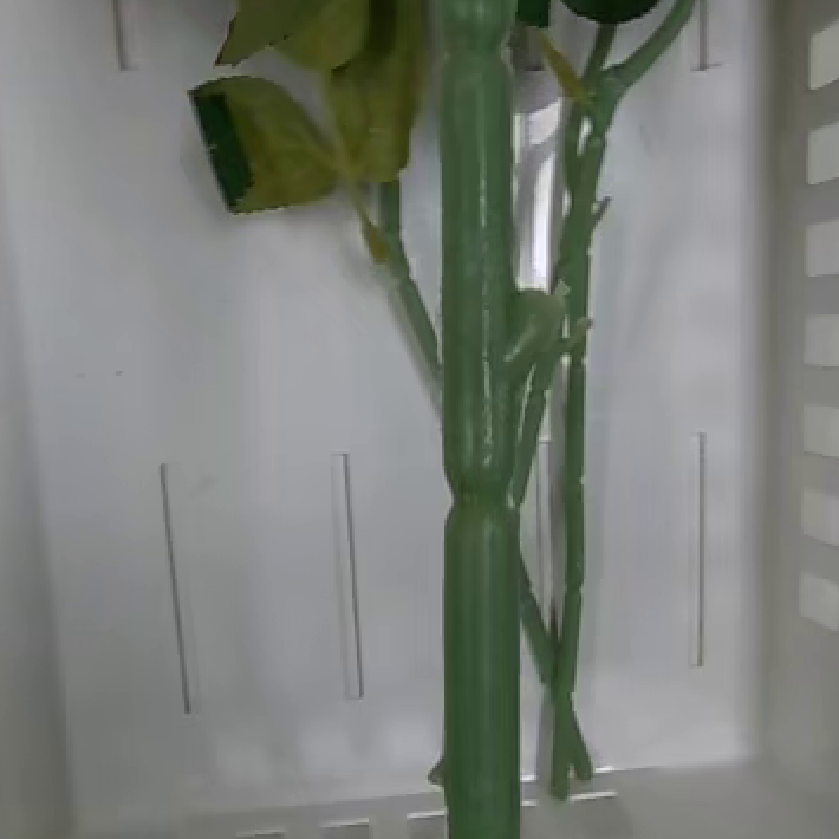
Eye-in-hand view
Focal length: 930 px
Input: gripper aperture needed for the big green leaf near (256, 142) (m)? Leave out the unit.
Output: 0.026
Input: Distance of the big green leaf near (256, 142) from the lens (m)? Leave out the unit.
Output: 0.226
